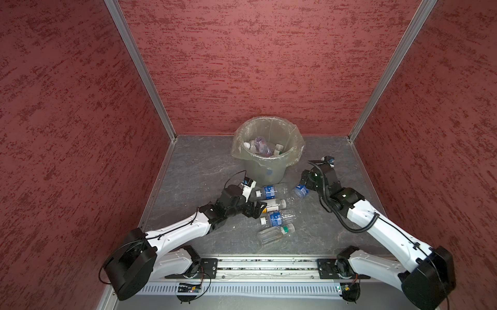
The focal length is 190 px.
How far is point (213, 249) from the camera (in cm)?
80.7
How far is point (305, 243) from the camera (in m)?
0.824
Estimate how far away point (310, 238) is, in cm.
84.0
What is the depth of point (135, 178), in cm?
89.3
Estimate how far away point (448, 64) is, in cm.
64.8
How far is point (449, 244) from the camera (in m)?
0.645
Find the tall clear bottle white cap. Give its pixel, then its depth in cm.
(261, 146), 91.3 cm
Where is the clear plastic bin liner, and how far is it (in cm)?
(267, 139), 101.6 cm
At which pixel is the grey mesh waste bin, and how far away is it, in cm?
(269, 145), 100.0 cm
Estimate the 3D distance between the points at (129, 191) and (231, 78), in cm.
72.5
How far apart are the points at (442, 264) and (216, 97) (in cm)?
104.3
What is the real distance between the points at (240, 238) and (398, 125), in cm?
89.8
